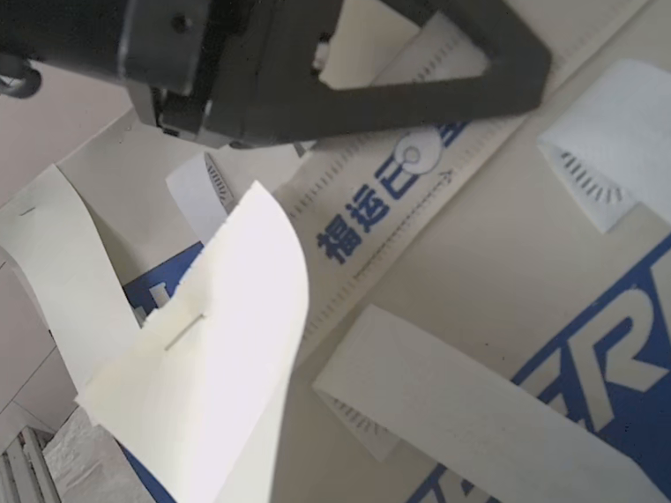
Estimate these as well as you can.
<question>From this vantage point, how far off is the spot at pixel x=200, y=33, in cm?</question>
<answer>12</answer>
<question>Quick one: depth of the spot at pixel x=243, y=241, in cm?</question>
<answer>14</answer>
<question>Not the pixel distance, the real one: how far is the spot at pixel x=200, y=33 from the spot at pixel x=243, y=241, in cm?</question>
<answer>5</answer>
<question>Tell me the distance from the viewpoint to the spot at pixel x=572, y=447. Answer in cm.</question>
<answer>18</answer>
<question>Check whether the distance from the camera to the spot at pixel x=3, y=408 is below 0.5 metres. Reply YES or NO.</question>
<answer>NO</answer>
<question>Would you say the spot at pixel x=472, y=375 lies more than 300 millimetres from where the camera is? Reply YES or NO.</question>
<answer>NO</answer>
